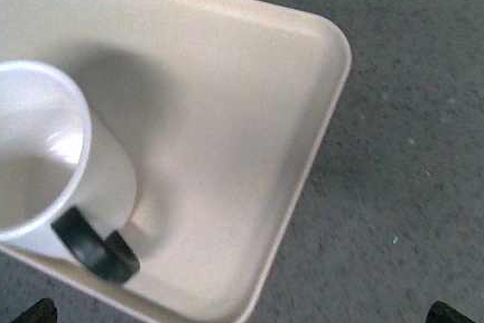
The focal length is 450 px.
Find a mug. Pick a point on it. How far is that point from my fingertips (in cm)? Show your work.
Where the fingertips would meet: at (240, 314), depth ≈ 10.0 cm
Mug: at (21, 169), depth ≈ 26.1 cm
Forward = object depth − fingertip depth = 26.1 − 10.0 = 16.1 cm
Right of the fingertips ≈ -11.6 cm
Down from the fingertips ≈ -4.8 cm
Total distance = √(forward² + right² + down²) = √(16.1² + (-11.6)² + (-4.8)²) = 20.4 cm
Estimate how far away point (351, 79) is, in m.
0.271
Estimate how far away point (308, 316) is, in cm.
24.2
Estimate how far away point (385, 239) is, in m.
0.245
